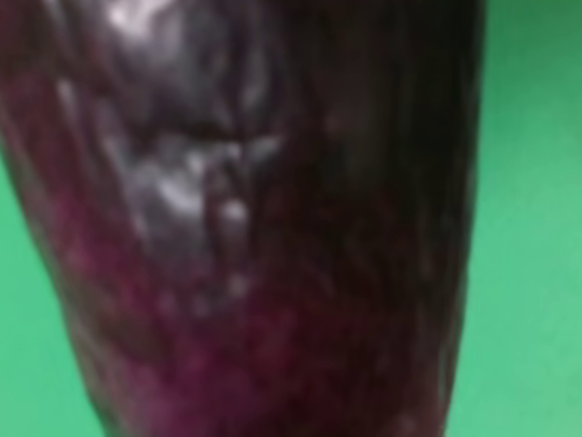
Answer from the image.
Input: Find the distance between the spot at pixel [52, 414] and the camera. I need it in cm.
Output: 29.7
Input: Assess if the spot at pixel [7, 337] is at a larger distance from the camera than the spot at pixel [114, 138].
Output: Yes
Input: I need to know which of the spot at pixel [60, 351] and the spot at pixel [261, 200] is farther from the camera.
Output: spot at pixel [60, 351]
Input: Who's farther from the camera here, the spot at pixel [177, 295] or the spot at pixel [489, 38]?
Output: spot at pixel [489, 38]
